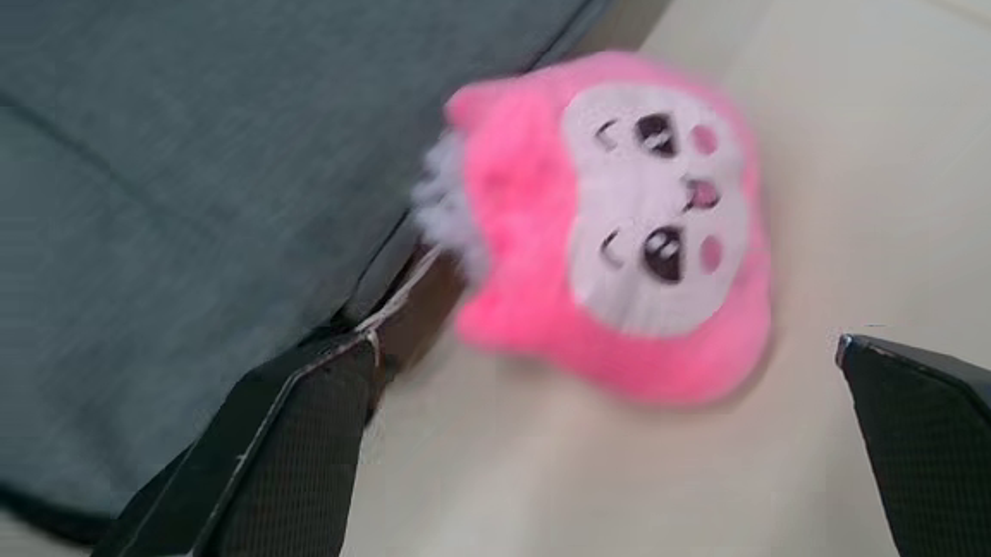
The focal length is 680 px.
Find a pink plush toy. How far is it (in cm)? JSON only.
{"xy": [590, 186], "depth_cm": 15.2}
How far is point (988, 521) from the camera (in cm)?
7.0
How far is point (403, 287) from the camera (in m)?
0.180
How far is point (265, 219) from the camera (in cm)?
17.5
